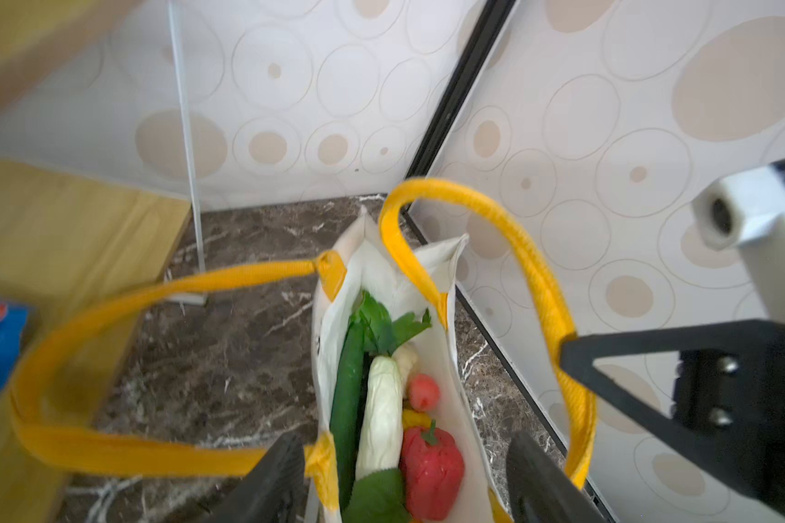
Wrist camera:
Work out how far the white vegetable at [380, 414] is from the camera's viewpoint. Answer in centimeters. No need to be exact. 31 cm.
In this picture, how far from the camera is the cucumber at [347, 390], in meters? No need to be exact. 0.34 m.
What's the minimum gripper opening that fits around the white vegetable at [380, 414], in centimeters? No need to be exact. 4 cm.
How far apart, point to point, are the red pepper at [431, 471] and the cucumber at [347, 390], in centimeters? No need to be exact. 12 cm.
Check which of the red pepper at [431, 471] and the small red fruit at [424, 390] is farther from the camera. The small red fruit.
